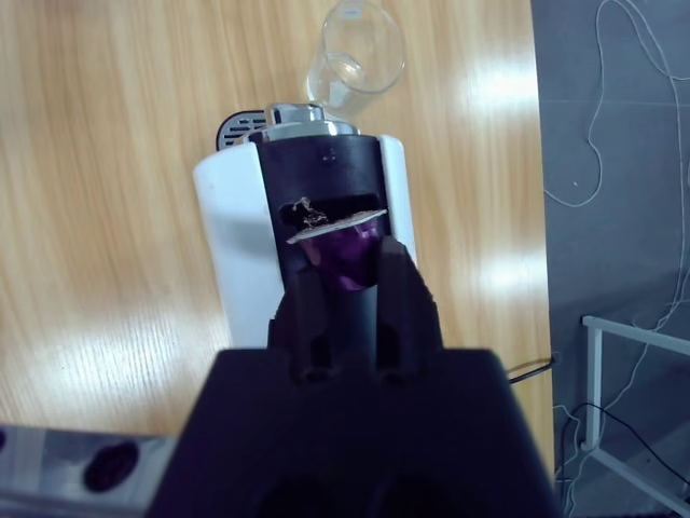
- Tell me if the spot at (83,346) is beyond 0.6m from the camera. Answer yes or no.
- no
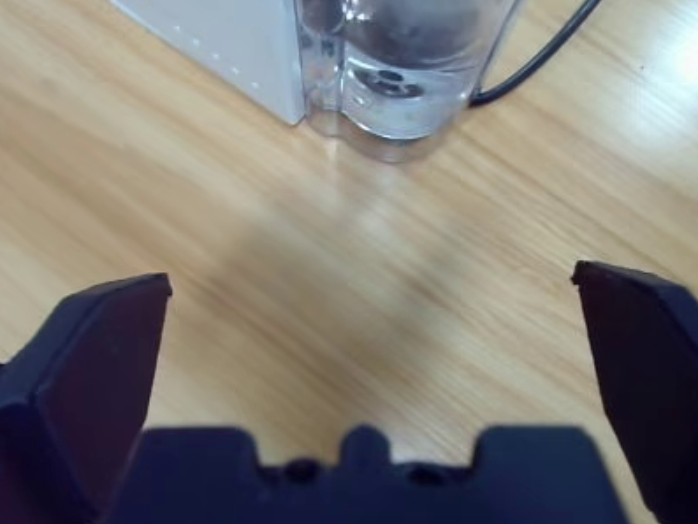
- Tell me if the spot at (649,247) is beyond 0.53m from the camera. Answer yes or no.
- no
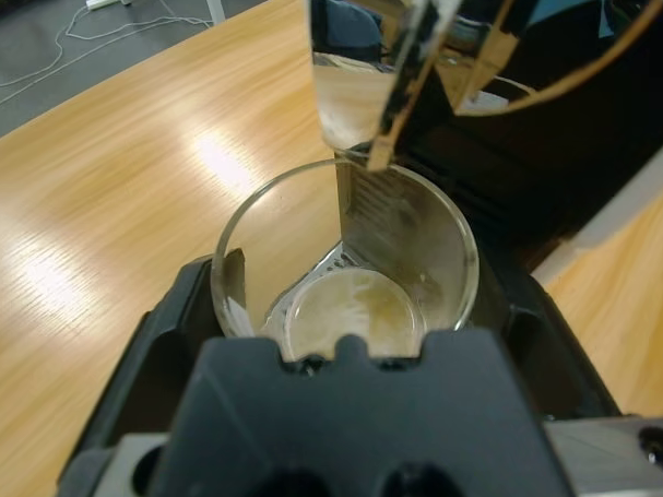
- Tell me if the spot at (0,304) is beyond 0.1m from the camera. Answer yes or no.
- yes
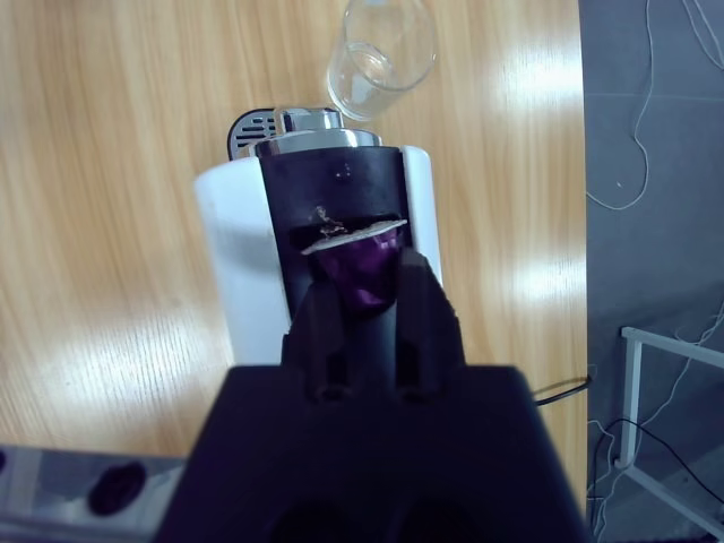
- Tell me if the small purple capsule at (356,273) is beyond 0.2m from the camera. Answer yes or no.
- no
